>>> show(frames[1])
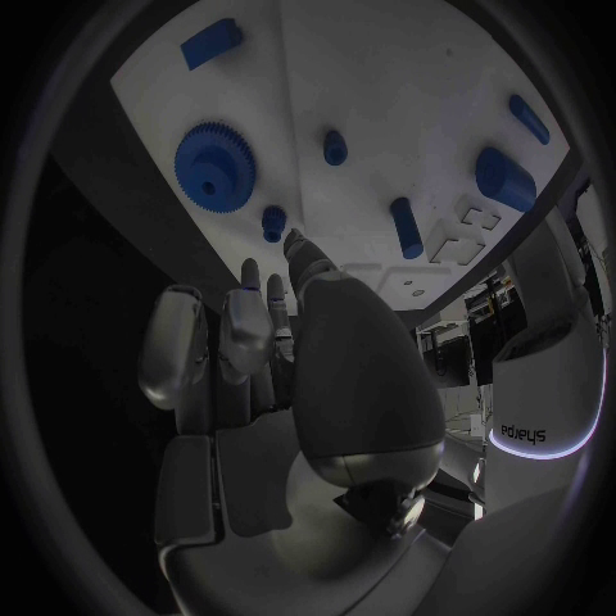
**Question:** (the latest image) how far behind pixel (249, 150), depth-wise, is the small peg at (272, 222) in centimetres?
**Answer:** 4.3 centimeters.

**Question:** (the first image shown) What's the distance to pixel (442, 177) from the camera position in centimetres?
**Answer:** 9.4 centimeters.

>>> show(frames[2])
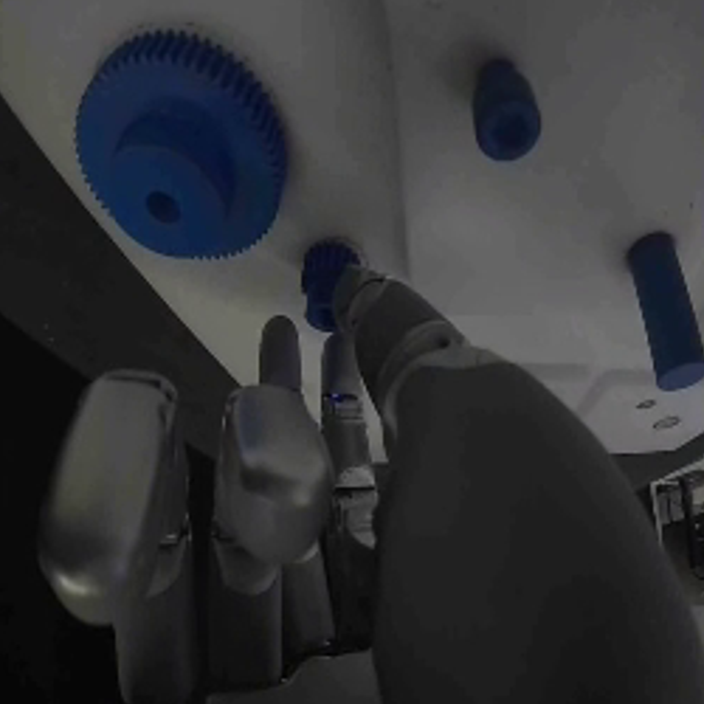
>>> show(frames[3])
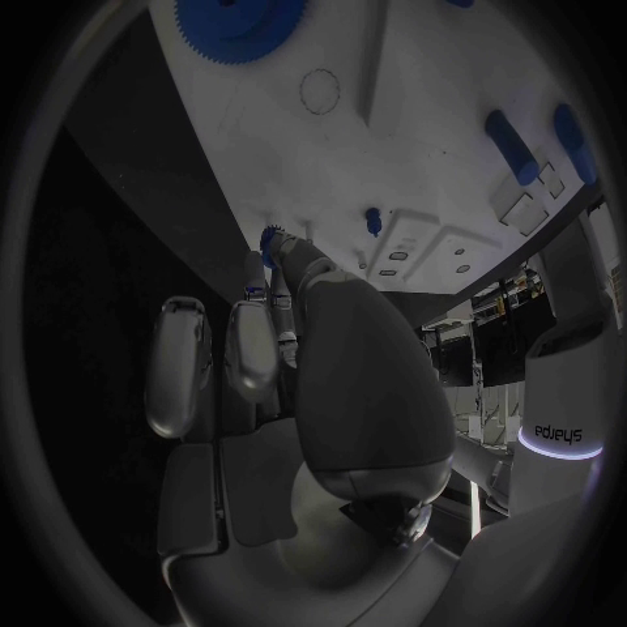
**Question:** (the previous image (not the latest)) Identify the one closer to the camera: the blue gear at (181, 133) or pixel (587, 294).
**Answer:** The blue gear at (181, 133).

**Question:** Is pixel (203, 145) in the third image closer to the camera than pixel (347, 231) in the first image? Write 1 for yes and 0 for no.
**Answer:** 1

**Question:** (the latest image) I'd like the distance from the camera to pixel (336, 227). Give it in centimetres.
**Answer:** 17.3 centimeters.

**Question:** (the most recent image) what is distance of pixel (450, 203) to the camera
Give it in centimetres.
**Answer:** 12.3 centimeters.

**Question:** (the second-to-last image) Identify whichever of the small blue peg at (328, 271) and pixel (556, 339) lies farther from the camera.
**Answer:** Pixel (556, 339).

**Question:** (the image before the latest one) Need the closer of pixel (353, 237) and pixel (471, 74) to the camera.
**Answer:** Pixel (471, 74).

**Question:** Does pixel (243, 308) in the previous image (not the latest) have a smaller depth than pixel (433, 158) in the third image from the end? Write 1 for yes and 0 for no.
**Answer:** 0

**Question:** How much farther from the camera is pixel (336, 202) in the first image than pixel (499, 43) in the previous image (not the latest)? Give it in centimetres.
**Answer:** 5.8 centimeters.

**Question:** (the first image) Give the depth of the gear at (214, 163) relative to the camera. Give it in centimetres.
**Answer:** 8.7 centimeters.

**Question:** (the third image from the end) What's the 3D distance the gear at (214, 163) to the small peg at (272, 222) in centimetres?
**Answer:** 6.2 centimeters.

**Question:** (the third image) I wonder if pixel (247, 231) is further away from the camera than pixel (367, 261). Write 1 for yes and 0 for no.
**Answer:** 0

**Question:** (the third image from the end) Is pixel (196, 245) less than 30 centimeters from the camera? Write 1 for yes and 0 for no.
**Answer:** 1

